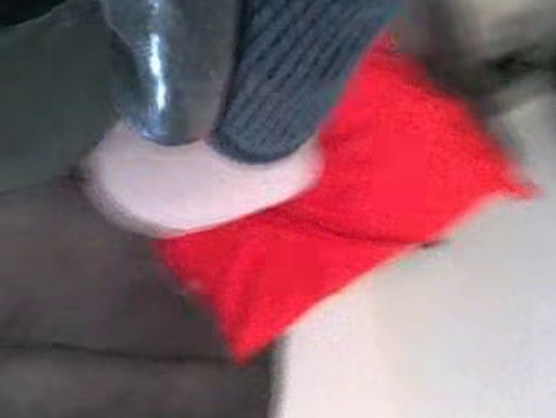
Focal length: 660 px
So how far away from us is the spot at pixel <162, 223> in this picture in inches?
Answer:
The distance from the camera to the spot at pixel <162, 223> is 31.6 inches.
From the camera, how far is the spot at pixel <9, 378> in inches?
Answer:
The image puts the spot at pixel <9, 378> at a depth of 36.5 inches.
From the spot at pixel <281, 218>, how far is the spot at pixel <9, 378> in inches?
Answer:
From the spot at pixel <281, 218> to the spot at pixel <9, 378> it is 17.7 inches.
From this vantage point, how far off is the spot at pixel <20, 405> in inches?
Answer:
Seen from the camera, the spot at pixel <20, 405> lies at a depth of 36.8 inches.
